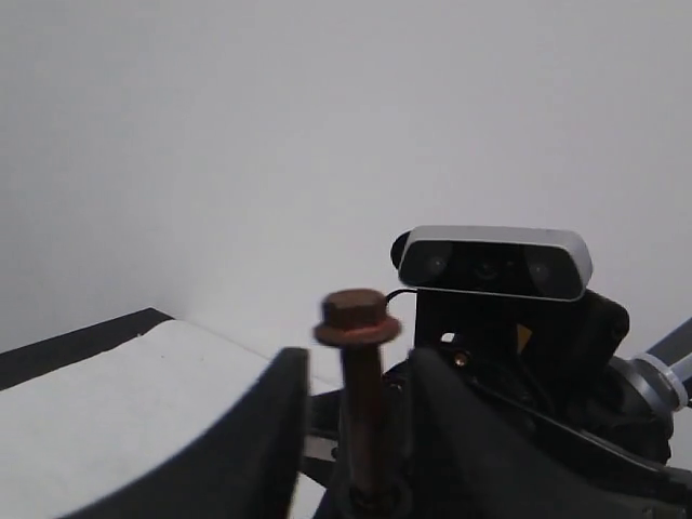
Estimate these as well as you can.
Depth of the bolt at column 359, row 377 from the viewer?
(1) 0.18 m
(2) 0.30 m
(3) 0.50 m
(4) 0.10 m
4
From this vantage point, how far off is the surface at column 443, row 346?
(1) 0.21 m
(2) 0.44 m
1
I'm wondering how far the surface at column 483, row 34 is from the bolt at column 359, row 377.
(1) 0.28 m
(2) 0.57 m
2
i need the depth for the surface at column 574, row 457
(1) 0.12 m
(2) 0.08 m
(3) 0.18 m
3
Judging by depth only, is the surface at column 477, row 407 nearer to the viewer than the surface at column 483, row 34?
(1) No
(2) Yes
2
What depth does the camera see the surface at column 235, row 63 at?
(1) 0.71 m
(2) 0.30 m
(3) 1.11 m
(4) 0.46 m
1
